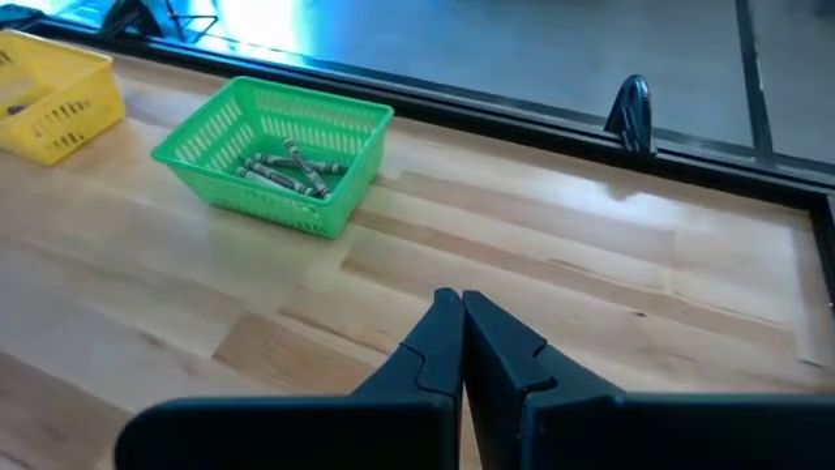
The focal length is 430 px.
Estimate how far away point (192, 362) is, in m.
0.267
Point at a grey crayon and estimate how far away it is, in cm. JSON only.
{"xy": [311, 175], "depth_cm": 35.4}
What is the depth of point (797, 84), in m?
1.982
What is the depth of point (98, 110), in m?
0.398
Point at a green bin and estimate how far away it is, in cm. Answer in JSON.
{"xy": [258, 111], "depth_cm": 38.2}
